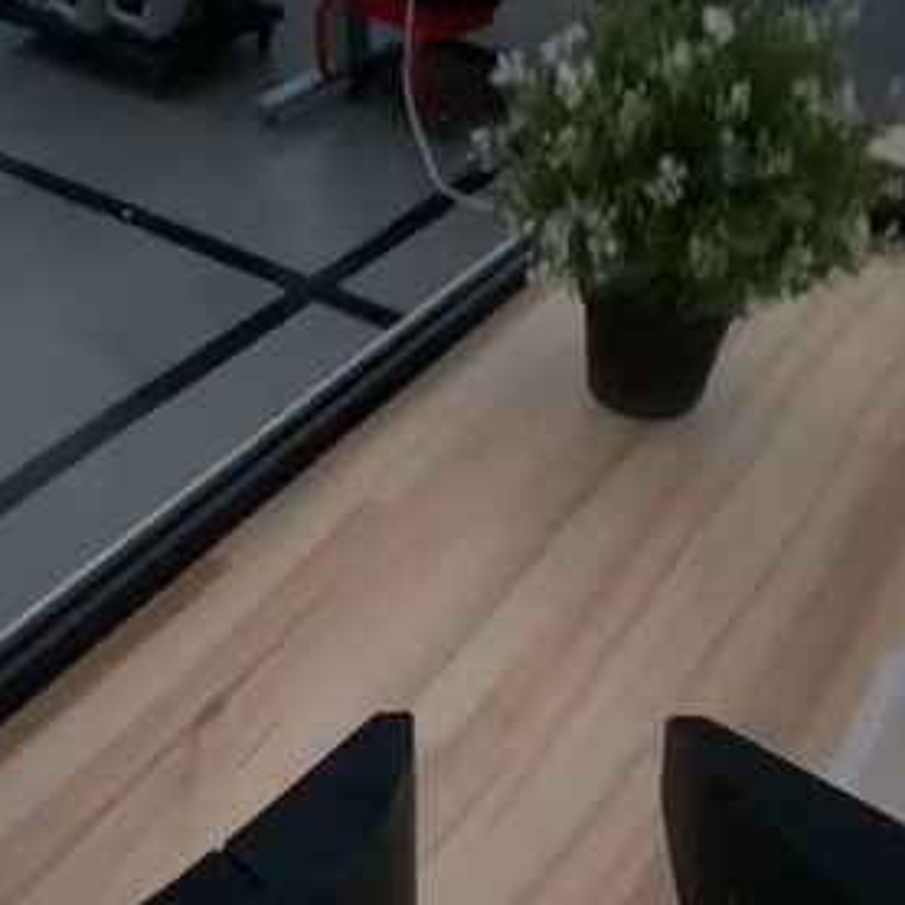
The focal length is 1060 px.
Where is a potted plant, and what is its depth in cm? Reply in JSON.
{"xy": [691, 184], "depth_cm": 44.4}
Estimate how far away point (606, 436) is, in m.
0.575
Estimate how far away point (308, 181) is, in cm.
267.2
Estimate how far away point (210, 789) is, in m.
0.421
